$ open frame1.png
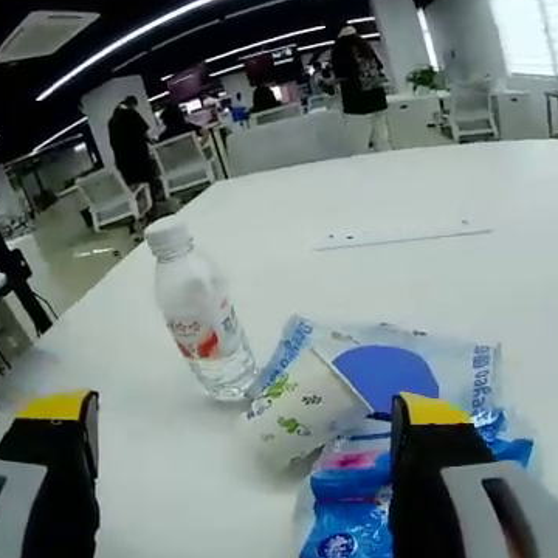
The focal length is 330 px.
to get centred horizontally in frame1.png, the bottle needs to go right.
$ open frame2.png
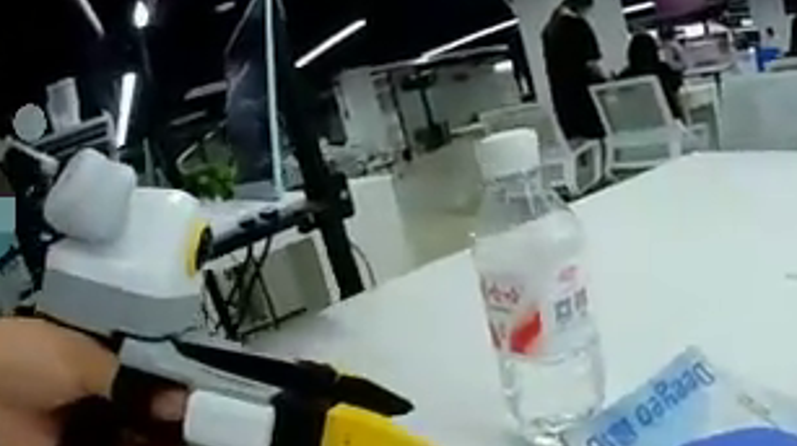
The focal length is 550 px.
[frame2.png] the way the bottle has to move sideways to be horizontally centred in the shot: left.
